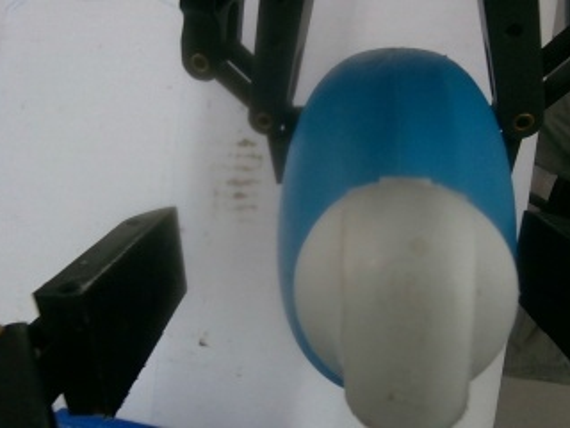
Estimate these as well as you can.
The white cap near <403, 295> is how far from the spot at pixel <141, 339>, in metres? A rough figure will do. about 0.06 m
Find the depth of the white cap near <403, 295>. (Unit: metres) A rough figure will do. about 0.06 m
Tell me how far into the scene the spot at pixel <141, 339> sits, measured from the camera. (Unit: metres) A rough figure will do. about 0.08 m
